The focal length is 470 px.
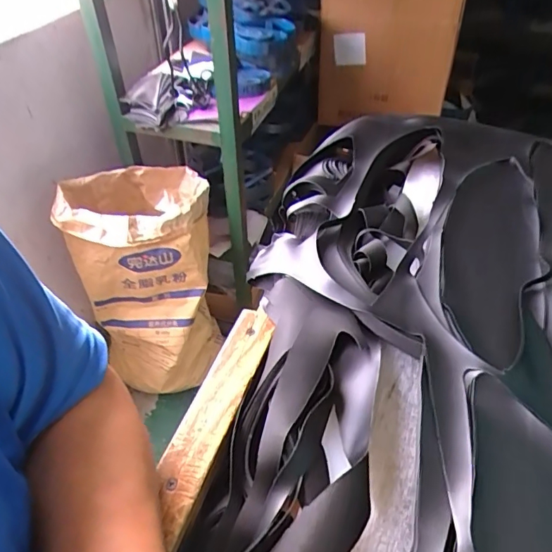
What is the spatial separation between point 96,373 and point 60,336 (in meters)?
0.04

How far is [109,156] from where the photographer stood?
1284mm

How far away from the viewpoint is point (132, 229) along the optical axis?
3.730 feet

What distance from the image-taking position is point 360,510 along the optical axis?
0.32 meters

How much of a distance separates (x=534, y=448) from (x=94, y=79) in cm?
124.4

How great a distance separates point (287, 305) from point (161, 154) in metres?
1.47

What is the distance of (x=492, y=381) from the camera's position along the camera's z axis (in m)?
0.37

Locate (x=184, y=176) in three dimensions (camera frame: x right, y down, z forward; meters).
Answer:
(-0.262, -0.286, 1.363)

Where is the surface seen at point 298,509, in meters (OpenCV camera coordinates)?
(0.016, 0.159, 0.324)

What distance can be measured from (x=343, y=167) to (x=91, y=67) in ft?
2.82

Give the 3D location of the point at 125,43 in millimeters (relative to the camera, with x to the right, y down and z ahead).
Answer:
(-387, -599, 1220)

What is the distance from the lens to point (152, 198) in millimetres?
1354

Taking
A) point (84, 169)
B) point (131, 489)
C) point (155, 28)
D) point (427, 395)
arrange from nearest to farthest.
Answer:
point (131, 489), point (427, 395), point (84, 169), point (155, 28)

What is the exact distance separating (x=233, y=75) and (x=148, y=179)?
0.43 metres

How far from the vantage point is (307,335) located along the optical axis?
0.41 m

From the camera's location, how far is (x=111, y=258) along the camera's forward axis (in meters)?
1.18

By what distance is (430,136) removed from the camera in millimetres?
646

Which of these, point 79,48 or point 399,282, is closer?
point 399,282

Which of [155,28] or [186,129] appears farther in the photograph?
[155,28]

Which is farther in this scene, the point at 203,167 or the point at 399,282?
the point at 203,167

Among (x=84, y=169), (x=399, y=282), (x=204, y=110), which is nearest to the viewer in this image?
(x=399, y=282)

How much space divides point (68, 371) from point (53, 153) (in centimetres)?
110.7

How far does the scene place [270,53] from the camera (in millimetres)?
1269
